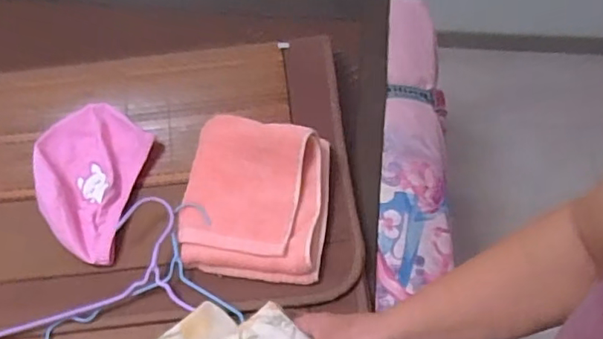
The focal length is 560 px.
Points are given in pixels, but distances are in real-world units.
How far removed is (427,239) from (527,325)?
11.75 inches

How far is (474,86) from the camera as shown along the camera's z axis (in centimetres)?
162.9

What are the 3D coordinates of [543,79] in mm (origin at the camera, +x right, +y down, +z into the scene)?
(691, -257, 1633)

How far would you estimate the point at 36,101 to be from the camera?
78.4 cm

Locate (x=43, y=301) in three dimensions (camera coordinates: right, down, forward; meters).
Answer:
(-0.311, 0.159, 0.669)

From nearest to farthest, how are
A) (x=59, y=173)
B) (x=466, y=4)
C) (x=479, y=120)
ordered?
(x=59, y=173), (x=466, y=4), (x=479, y=120)

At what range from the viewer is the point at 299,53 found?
2.770 feet

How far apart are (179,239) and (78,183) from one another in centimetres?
17.5

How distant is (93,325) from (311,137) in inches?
13.28

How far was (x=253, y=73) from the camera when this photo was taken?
0.796 metres

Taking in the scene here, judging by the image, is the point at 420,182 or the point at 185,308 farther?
the point at 420,182

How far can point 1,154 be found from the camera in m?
0.756

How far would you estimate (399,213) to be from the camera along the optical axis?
0.747 metres

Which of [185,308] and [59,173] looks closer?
[185,308]

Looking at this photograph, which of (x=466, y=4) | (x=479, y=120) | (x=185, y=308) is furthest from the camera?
(x=479, y=120)

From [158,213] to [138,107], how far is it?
0.165 m

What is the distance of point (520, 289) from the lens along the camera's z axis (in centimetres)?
44.7

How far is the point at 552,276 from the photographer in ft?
1.432

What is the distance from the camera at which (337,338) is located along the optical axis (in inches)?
19.29

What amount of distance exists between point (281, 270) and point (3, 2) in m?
0.828

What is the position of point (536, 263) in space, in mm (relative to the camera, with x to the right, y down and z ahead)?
(182, 73, 442)

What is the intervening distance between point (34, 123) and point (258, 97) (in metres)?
0.316

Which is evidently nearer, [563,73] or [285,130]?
[285,130]
